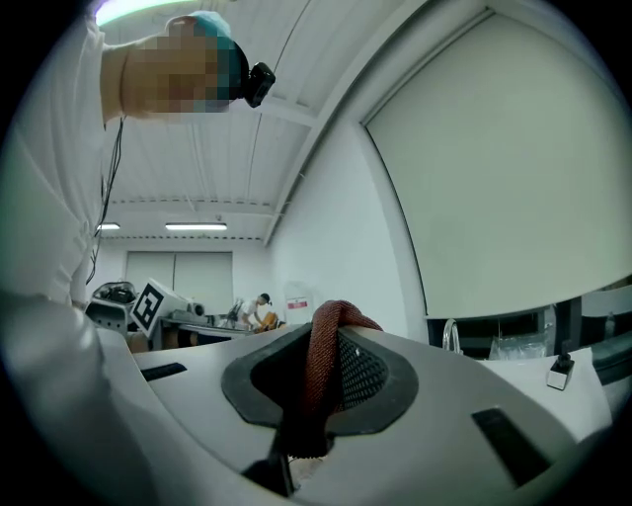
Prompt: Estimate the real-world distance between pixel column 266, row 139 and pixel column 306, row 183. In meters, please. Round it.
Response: 0.7 metres.

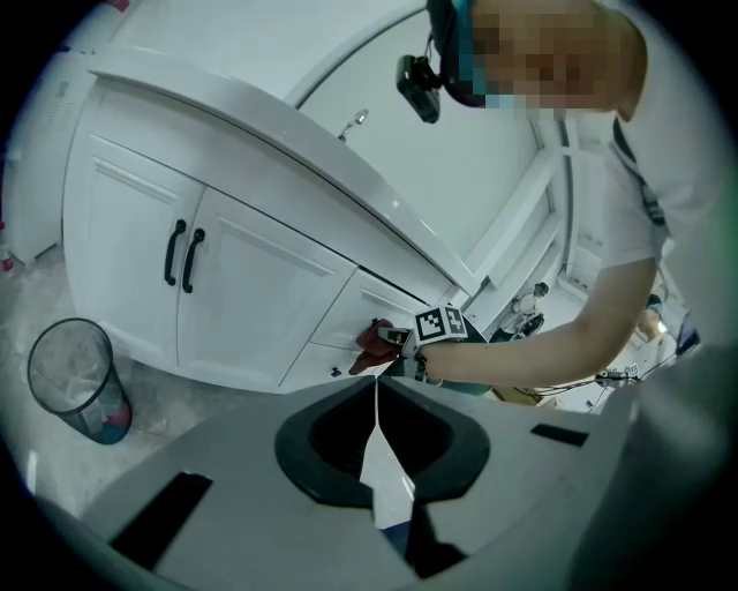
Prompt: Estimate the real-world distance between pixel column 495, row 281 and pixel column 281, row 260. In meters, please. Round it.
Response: 2.2 metres.

